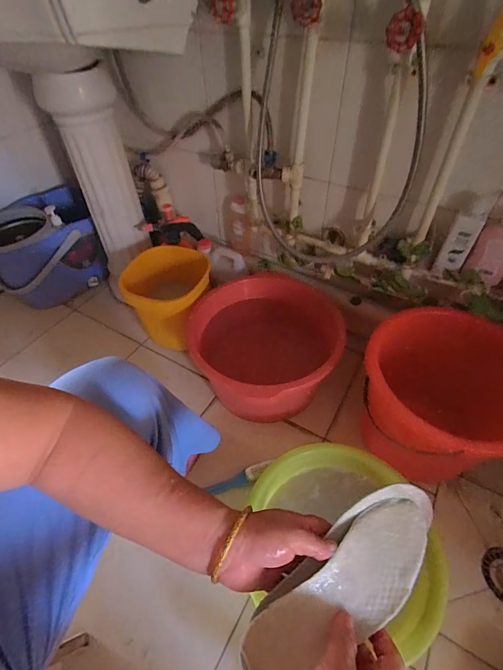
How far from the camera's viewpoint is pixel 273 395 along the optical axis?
68.1 cm

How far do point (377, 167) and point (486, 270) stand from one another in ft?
0.98

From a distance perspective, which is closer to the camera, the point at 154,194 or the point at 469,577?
the point at 469,577

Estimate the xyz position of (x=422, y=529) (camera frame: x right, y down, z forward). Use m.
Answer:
(0.177, 0.201, 0.353)

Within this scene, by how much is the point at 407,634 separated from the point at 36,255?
49.72 inches

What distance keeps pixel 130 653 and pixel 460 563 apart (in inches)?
24.58

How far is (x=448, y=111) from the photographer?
57.7cm

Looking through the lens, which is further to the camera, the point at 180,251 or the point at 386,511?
the point at 180,251

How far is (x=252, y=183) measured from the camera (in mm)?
826

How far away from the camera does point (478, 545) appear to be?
26.77 inches

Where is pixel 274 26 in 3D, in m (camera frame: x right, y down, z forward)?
(0.038, -0.518, 0.572)

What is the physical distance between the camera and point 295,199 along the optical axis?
82.2 cm

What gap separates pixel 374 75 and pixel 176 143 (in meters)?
0.53

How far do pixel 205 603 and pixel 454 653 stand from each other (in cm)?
43.4

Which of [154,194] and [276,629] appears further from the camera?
[154,194]

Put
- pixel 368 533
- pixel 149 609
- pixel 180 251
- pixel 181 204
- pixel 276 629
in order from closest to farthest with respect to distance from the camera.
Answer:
pixel 276 629
pixel 368 533
pixel 149 609
pixel 180 251
pixel 181 204

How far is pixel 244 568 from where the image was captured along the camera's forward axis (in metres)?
0.29

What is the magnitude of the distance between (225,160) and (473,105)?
1.723ft

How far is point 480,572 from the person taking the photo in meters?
0.65

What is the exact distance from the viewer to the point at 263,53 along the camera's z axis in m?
0.63

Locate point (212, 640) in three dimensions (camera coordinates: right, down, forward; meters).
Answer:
(-0.069, 0.537, 0.601)

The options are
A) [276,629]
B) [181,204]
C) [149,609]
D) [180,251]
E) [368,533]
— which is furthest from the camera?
[181,204]

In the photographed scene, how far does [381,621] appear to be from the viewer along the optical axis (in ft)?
0.99
